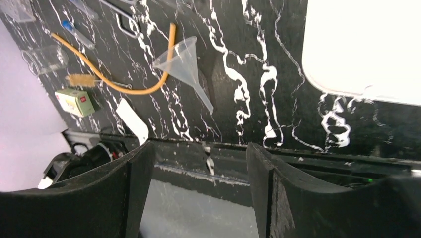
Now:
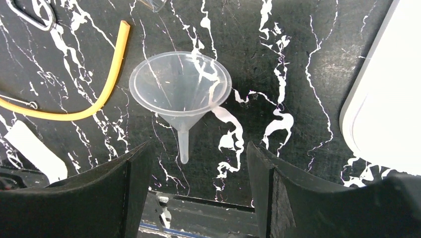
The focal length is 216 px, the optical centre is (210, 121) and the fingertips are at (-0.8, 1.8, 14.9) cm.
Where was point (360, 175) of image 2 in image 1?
[332, 108]
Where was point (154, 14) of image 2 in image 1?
[187, 16]
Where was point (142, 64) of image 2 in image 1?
[179, 44]
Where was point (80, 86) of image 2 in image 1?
[153, 69]
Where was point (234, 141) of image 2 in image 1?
[243, 93]
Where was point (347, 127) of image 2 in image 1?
[306, 71]
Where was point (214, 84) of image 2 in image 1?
[225, 53]
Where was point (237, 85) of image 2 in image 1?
[237, 51]
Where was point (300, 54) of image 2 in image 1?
[269, 23]
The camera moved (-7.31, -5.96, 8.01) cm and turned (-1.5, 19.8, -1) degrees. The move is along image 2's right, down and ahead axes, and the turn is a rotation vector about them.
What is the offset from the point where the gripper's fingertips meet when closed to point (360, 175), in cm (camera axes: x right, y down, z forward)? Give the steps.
Same point in image 1: (332, 108)
Lens distortion: small
Without the rotation = (332, 108) rotated by (1.5, -19.8, 1) degrees = (247, 105)
Parallax in x = 247 - 360 = -113 px
Pixels from centre = 247 - 210 = 37 px
Depth = (focal length * move right - pixels from centre * move ahead) / parallax = (216 * (-7.31) - 37 * 8.01) / (-113) = (-1578.96 - 296.37) / (-113) = -1875.33 / (-113) = 16.6 cm
Right of the camera ≈ 11.7 cm
Down from the camera ≈ 4.2 cm
From the fingertips = (right, down, depth) - fingertips = (11.7, 4.2, 16.6) - (-0.8, 1.8, 14.9) = (12.5, 2.4, 1.7) cm
Would the fingertips close on that exact spot? no
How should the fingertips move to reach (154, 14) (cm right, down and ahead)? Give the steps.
Same point in image 1: (187, 16)
Lens distortion: small
Without the rotation = (187, 16) rotated by (1.5, -19.8, 1) degrees = (106, -4)
Parallax in x = 106 - 154 = -48 px
Pixels from centre = 106 - 210 = -104 px
Depth = (focal length * move right - pixels from centre * move ahead) / parallax = (216 * (-7.31) - (-104) * 8.01) / (-48) = (-1578.96 - (-833.04)) / (-48) = -745.92 / (-48) = 15.5 cm
Right of the camera = (x - centre x) * depth / focal length = (154 - 210) * 15.5 / 216 = -4.0 cm
Down from the camera = (y - centre y) * depth / focal length = (14 - 121) * 15.5 / 216 = -7.7 cm
From the fingertips = (right, down, depth) - fingertips = (-4.0, -7.7, 15.5) - (-0.8, 1.8, 14.9) = (-3.2, -9.5, 0.6) cm
Would the fingertips close on that exact spot? no
